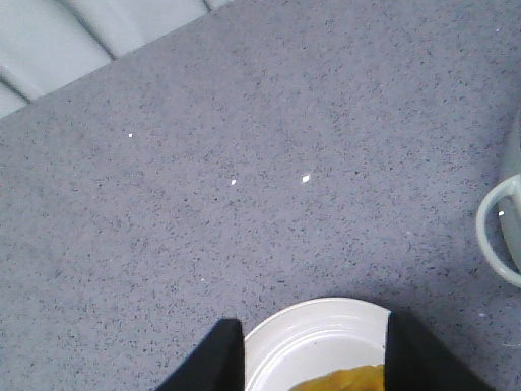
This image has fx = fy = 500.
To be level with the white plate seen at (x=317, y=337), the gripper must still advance 23.6 cm.
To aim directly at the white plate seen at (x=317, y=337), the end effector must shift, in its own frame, down.
